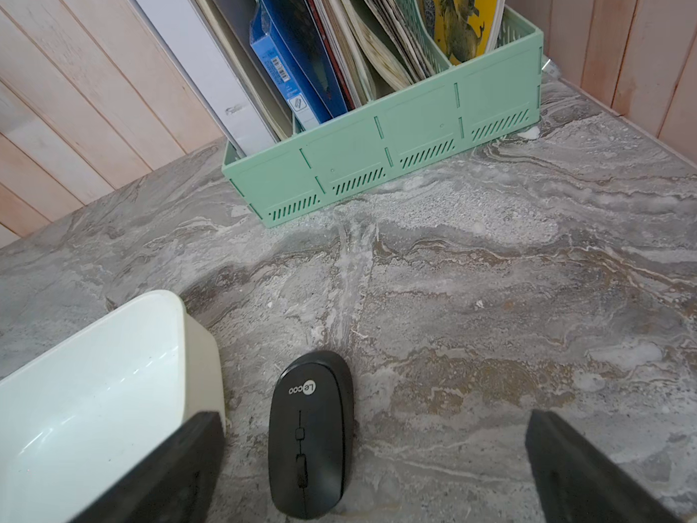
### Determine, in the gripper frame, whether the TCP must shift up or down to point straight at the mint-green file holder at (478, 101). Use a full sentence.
In the tool frame, pointing straight at the mint-green file holder at (478, 101) requires the gripper to move up.

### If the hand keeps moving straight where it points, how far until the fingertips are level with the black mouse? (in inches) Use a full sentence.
The fingertips would come level with the black mouse after a forward move of 3.7 inches.

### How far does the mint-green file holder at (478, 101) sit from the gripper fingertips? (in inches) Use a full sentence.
Measured at the fingertips, my distance to the mint-green file holder is 12.4 inches.

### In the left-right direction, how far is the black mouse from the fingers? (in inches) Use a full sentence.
To be in line with the black mouse, the fingertips should slide 1.8 inches to the left.

